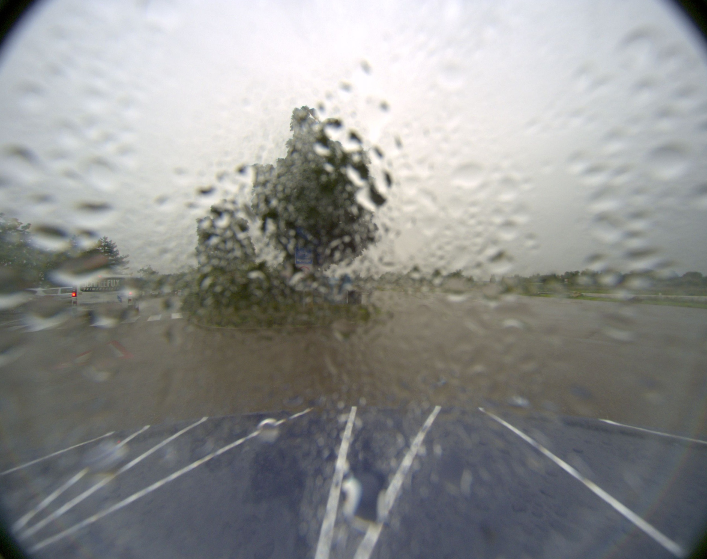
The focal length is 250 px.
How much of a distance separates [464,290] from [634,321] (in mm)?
34729

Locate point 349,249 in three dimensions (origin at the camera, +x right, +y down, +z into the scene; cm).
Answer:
(-22, -128, 961)

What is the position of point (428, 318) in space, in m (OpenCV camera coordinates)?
(3.18, 1.55, 10.69)

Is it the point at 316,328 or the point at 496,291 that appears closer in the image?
the point at 316,328

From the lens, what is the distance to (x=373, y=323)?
863cm

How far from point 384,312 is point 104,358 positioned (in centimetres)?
953

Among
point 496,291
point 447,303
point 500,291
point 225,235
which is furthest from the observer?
point 496,291

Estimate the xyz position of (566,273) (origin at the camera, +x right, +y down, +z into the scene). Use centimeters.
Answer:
(4506, -182, 5294)

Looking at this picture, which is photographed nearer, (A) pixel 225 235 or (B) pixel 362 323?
(B) pixel 362 323

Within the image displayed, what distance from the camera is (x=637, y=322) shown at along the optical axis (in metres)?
9.08

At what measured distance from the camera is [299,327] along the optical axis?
7.75 m

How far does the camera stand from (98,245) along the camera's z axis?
47.8m

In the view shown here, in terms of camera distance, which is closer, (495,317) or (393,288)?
(495,317)

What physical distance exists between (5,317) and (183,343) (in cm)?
1543

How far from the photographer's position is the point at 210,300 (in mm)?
10284

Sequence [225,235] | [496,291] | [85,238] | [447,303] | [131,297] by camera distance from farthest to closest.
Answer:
[85,238], [496,291], [447,303], [225,235], [131,297]

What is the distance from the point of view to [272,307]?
38.4 ft

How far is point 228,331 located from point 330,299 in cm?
659

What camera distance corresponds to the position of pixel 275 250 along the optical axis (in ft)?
28.5

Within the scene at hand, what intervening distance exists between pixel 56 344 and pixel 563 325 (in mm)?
15839

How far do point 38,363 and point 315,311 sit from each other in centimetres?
668

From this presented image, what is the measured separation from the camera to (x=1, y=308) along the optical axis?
43.7 feet

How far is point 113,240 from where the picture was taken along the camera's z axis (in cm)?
5091
